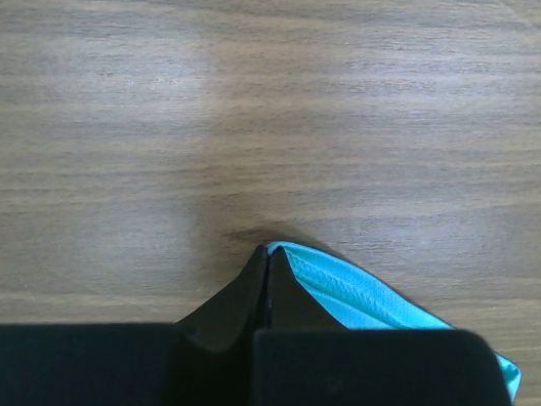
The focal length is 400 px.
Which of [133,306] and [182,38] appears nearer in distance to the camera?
[182,38]

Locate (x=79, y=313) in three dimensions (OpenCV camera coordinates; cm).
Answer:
(-7.4, 4.3, 15.7)

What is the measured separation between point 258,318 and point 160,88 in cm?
8.4

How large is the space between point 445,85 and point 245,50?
2.71 inches

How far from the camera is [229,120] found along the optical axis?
0.136 meters

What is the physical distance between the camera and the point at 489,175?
14.7cm

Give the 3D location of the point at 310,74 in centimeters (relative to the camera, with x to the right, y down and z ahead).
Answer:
(1.3, -4.2, 13.2)

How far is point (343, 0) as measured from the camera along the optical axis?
0.409 feet

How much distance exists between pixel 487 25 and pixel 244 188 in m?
0.098

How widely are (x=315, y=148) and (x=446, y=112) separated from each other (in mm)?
48

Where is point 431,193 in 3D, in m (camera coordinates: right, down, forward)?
(0.061, -0.004, 0.148)

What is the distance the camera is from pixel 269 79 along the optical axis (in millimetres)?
132

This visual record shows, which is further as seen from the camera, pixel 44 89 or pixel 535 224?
pixel 535 224

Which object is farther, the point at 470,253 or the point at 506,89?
the point at 470,253

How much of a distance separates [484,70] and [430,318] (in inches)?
3.91

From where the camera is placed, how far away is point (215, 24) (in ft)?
0.411

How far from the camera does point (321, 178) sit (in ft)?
0.473

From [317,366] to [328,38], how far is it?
0.388ft

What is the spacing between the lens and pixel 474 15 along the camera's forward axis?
12.8 cm

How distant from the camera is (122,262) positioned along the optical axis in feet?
0.496

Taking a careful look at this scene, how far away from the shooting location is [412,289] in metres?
0.162
